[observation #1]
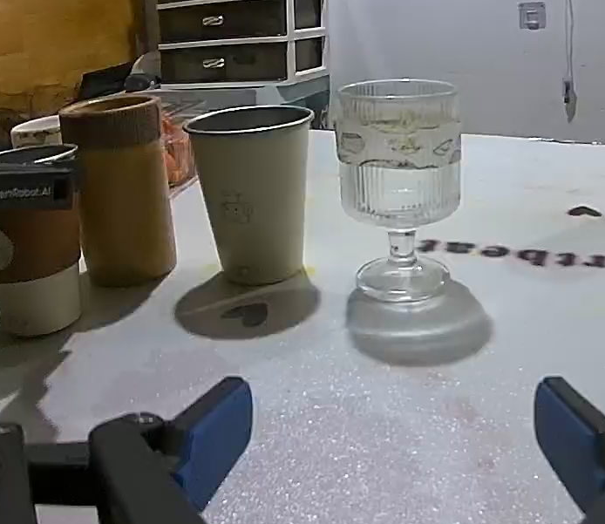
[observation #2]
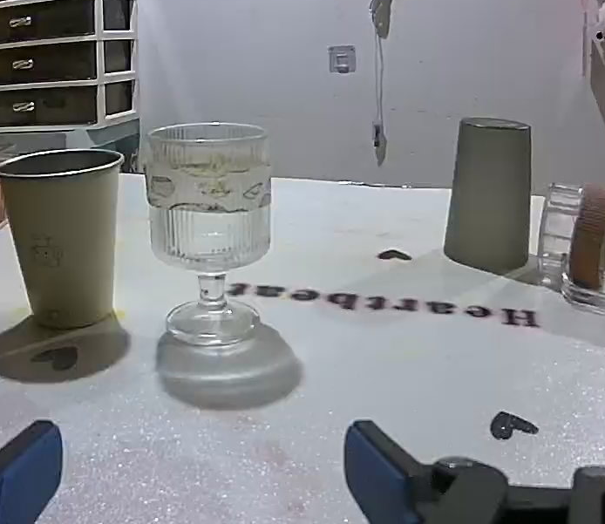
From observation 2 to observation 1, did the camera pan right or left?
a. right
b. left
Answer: b
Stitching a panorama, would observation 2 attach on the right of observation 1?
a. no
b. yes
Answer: b
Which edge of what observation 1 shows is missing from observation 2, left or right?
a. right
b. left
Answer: b
